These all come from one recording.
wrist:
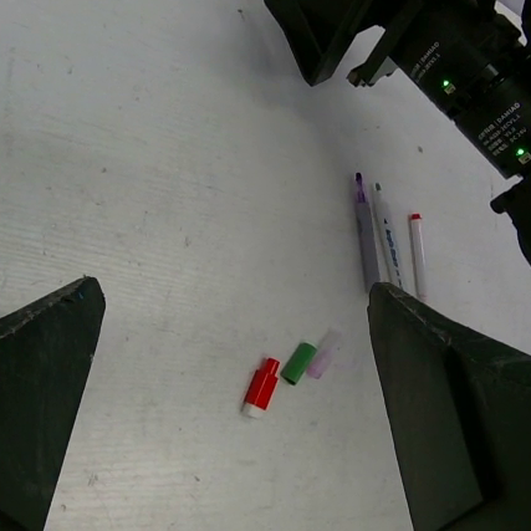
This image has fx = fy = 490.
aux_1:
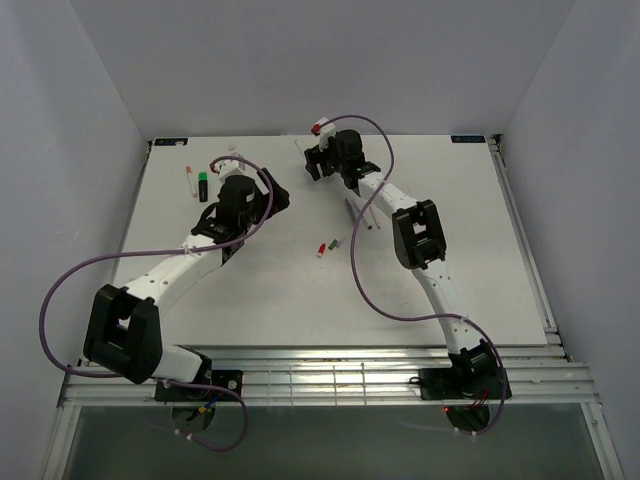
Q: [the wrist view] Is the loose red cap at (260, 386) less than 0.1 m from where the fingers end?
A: no
